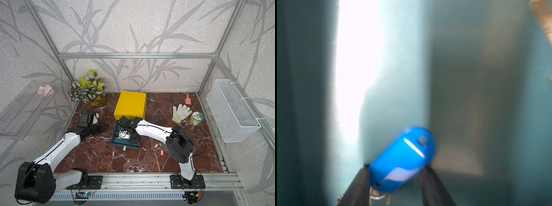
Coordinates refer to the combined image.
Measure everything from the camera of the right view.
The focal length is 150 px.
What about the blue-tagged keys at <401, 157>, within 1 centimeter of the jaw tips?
no
